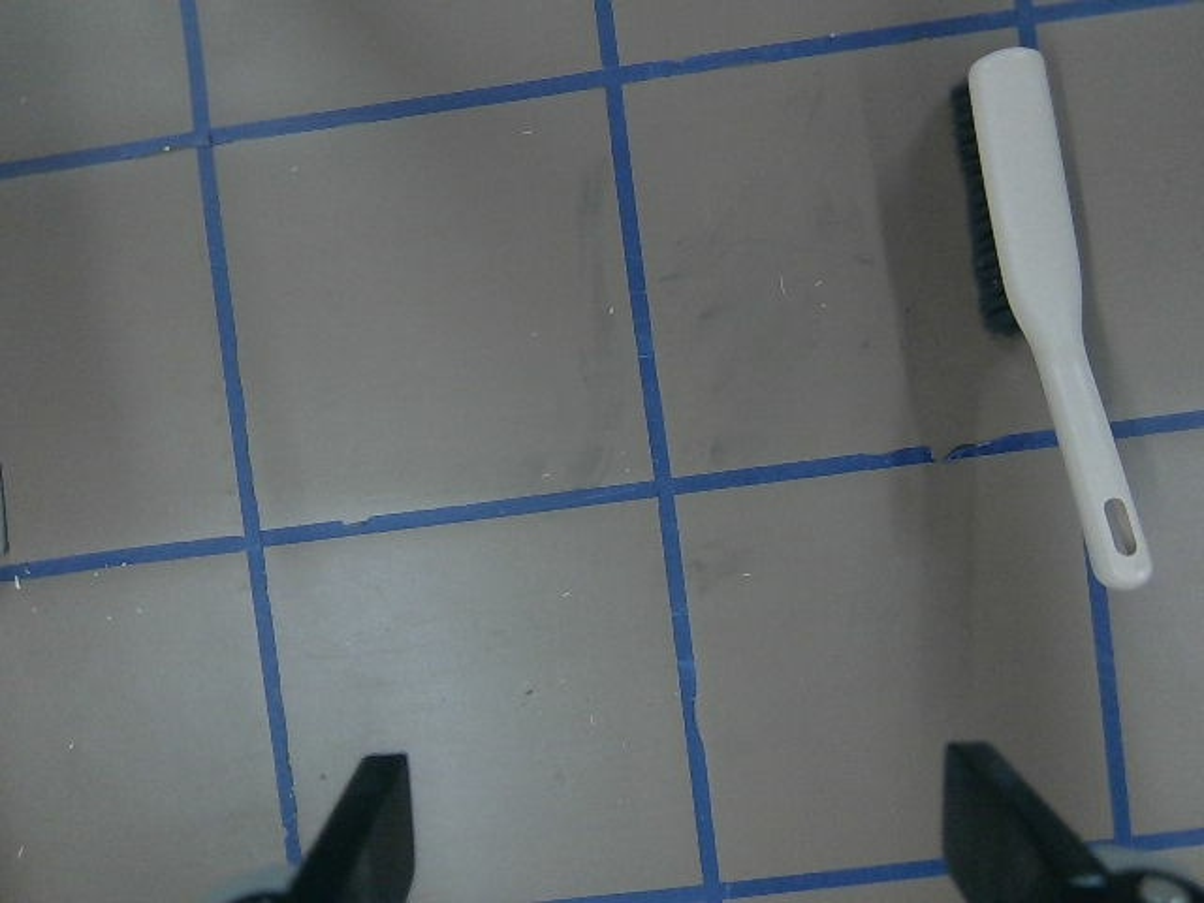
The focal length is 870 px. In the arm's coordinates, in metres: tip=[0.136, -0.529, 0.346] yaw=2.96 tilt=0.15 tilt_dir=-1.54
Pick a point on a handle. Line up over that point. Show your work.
Handle: pixel (1118, 550)
Where the gripper would land: (653, 580)
Gap right in the picture ≈ 0.218 m
Gap up in the picture ≈ 0.019 m
Picture right, in the arm's axes = (cos(yaw), sin(yaw)) = (cos(2.96), sin(2.96)) = (-0.984, 0.181)
Picture up, in the arm's axes = (-sin(yaw), cos(yaw)) = (-0.181, -0.984)
Move = gap right × picture right + gap up × picture up = 0.218 × (-0.984, 0.181) + 0.019 × (-0.181, -0.984) = (-0.218, 0.021) m
Goal = tip + move = (0.136, -0.529) + (-0.218, 0.021) = (-0.082, -0.508) m
Length of the move = √((-0.218)² + 0.021²) = 0.219 m
Already lined up (within 0.02 m)? 0.219 ≥ 0.02, so no
